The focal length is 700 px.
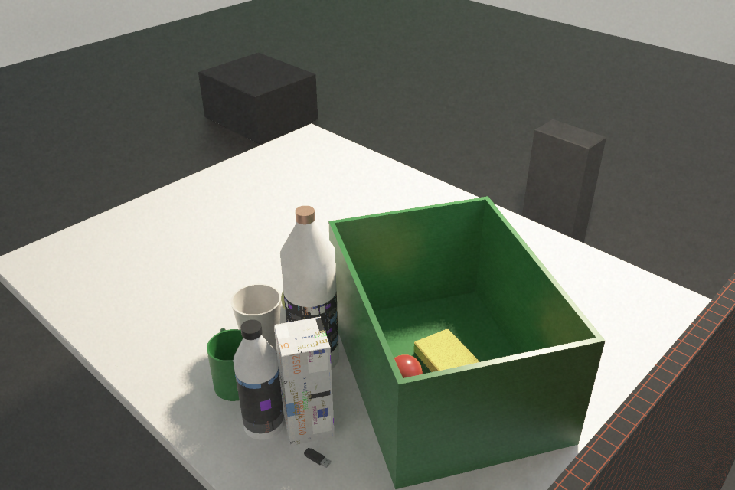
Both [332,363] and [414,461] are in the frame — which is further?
[332,363]

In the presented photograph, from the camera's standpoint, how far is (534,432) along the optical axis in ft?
3.407

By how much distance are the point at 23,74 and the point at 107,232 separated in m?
3.830

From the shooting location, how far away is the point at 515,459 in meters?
1.066

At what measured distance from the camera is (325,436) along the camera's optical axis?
1.098 meters

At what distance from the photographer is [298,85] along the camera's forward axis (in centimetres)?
393.9

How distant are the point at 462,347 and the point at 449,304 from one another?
155 mm

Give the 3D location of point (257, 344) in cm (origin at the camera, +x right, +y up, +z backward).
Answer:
(-15.9, -14.4, -101.1)

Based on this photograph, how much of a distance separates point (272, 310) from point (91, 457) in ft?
4.356

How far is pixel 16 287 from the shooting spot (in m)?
1.418

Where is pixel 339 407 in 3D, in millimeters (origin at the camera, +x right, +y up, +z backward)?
(-46, -269, -1153)

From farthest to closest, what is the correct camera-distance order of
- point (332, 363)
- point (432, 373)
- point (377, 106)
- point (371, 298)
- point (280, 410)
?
point (377, 106) > point (371, 298) > point (332, 363) > point (280, 410) > point (432, 373)

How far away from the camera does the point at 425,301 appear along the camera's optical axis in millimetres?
1371

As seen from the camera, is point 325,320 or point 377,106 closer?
point 325,320

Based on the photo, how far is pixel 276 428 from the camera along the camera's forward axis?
1098 millimetres

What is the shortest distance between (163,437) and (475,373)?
1.700ft

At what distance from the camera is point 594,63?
489.8 cm
